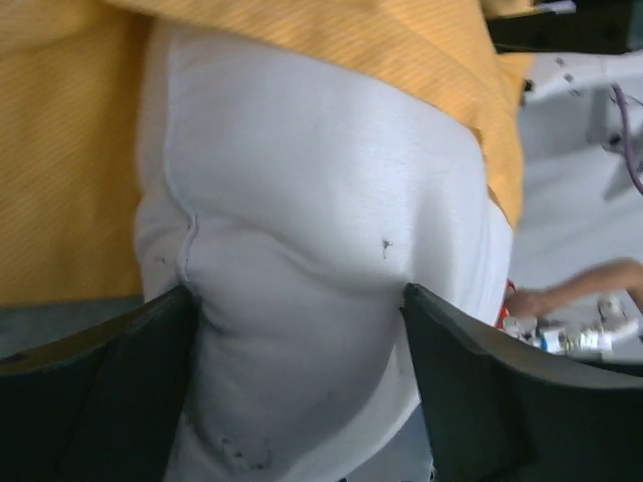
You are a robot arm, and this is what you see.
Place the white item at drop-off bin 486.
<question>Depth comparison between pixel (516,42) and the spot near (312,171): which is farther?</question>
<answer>Pixel (516,42).</answer>
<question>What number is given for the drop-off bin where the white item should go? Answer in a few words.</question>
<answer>Bin 486</answer>
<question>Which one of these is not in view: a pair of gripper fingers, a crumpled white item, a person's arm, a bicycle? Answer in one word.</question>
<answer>Bicycle</answer>
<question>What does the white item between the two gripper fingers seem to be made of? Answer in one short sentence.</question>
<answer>It seems to be made of soft fabric.</answer>
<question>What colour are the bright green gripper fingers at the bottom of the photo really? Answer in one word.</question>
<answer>Black</answer>
